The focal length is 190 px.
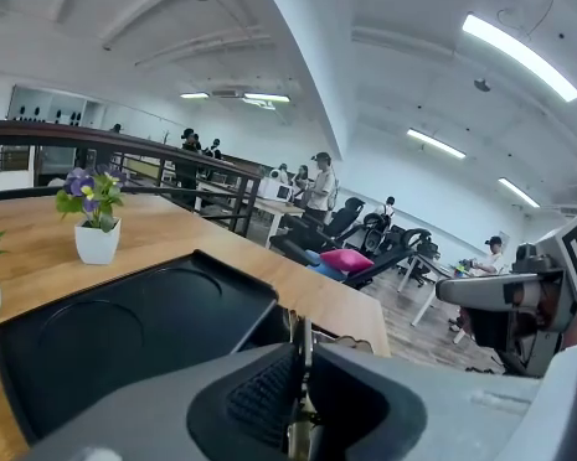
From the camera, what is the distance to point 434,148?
372.8 cm

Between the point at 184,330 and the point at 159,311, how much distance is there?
3.0cm

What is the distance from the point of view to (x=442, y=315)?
2.34 metres

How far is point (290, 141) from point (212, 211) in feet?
11.29

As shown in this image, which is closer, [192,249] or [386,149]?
[192,249]

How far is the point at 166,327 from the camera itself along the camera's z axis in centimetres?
12.8

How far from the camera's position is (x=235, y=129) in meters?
5.38

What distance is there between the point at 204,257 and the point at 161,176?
106.31 inches

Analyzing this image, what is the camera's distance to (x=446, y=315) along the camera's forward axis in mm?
2374

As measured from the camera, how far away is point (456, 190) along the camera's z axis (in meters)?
3.67

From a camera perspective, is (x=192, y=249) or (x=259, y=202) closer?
(x=192, y=249)

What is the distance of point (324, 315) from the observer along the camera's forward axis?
13.57 inches

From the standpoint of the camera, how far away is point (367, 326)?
34.6cm

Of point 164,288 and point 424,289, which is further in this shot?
point 424,289

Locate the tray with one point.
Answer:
[109, 329]

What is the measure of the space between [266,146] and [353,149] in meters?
2.37

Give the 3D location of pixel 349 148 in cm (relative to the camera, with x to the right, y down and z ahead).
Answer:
(151.3, -212.2, 448.8)

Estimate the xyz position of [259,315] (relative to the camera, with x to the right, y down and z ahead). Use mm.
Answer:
(-31, 89, 185)
